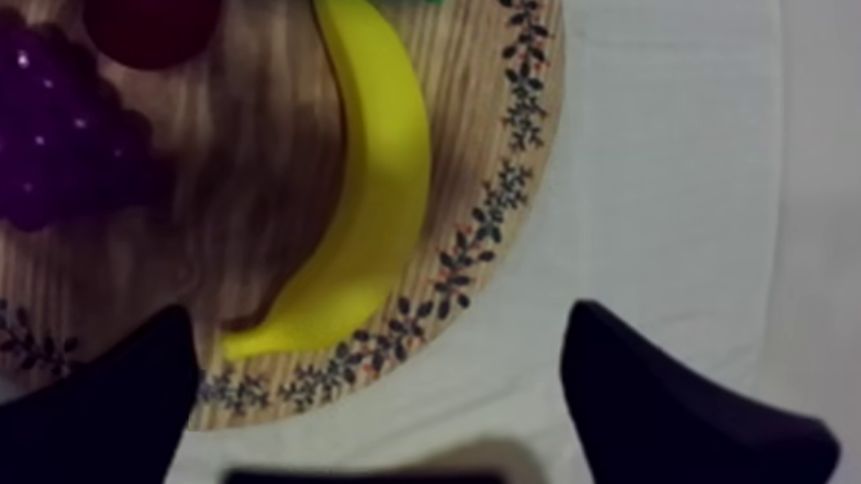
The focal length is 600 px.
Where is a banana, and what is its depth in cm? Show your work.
Position in the image: (345, 280)
Edges: (304, 350), (389, 25)
Size in the image = sqrt((389 - 304)^2 + (350 - 25)^2) = 336 px
Actual size ≈ 12.4 cm
Distance from the camera = focal length * actual size / size in the image = 600 * 12.4 / 336 = 22.1 cm
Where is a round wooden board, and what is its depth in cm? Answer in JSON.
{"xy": [37, 296], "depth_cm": 19.8}
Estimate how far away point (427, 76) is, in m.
0.24
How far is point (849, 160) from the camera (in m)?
0.33
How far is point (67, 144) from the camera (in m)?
0.16
